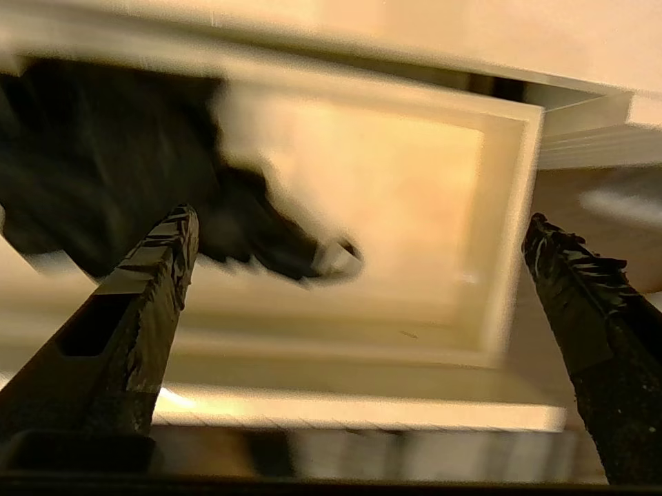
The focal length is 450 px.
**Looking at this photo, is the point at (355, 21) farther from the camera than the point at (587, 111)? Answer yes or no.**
no

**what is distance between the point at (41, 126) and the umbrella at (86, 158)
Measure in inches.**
~1.4 in

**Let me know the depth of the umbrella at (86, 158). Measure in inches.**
~10.6 in

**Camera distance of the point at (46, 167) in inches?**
~10.7 in

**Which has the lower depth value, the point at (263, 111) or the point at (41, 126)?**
the point at (41, 126)

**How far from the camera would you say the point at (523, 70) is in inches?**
~10.1 in

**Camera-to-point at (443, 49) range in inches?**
~9.6 in

